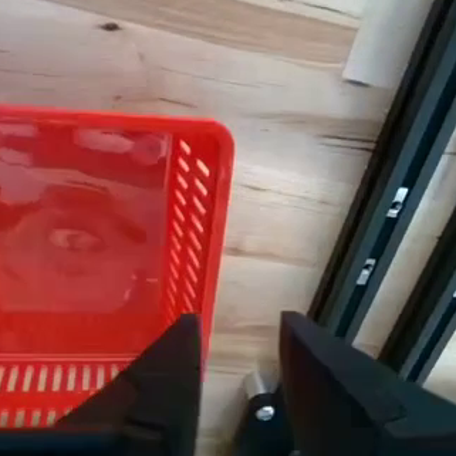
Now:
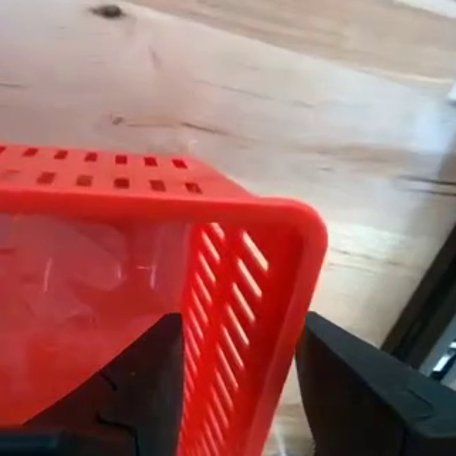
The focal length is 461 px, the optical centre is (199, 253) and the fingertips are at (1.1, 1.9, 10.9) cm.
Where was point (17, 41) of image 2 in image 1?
[54, 47]
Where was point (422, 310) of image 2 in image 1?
[345, 237]
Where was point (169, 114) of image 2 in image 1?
[151, 92]
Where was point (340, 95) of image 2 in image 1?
[266, 77]
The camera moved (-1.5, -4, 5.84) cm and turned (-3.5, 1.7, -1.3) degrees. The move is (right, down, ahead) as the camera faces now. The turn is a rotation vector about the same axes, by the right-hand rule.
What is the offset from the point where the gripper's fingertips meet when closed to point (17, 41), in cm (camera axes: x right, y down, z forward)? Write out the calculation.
Same point in image 1: (54, 47)
Lens distortion: small
Without the rotation = (54, 47) rotated by (3.5, -1.7, 1.3) degrees = (39, 6)
Shift in y = 6 - 41 = -35 px
Pixels from centre = 6 - 253 = -247 px
Depth = (focal length * move down - pixels from centre * move ahead) / shift = (461 * (-4) - (-247) * 5.84) / (-35) = (-1844 - (-1442.48)) / (-35) = -401.52 / (-35) = 11.5 cm
Right of the camera = (x - centre x) * depth / focal length = (17 - 199) * 11.5 / 461 = -4.5 cm
Down from the camera = (y - centre y) * depth / focal length = (41 - 253) * 11.5 / 461 = -5.3 cm
Offset = (right, down, depth) - fingertips = (-4.5, -5.3, 11.5) - (1.1, 1.9, 10.9) = (-5.6, -7.2, 0.6) cm
Is that point where the fingertips would close? no
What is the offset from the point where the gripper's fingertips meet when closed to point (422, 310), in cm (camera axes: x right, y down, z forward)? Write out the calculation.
Same point in image 1: (345, 237)
Lens distortion: small
Without the rotation = (345, 237) rotated by (3.5, -1.7, 1.3) degrees = (331, 212)
Shift in y = 212 - 310 = -98 px
Pixels from centre = 212 - 253 = -41 px
Depth = (focal length * move down - pixels from centre * move ahead) / shift = (461 * (-4) - (-41) * 5.84) / (-98) = (-1844 - (-239.44)) / (-98) = -1604.56 / (-98) = 16.4 cm
Right of the camera = (x - centre x) * depth / focal length = (422 - 199) * 16.4 / 461 = 7.9 cm
Down from the camera = (y - centre y) * depth / focal length = (310 - 253) * 16.4 / 461 = 2.0 cm
Offset = (right, down, depth) - fingertips = (7.9, 2.0, 16.4) - (1.1, 1.9, 10.9) = (6.8, 0.1, 5.5) cm
Is that point where the fingertips would close? no
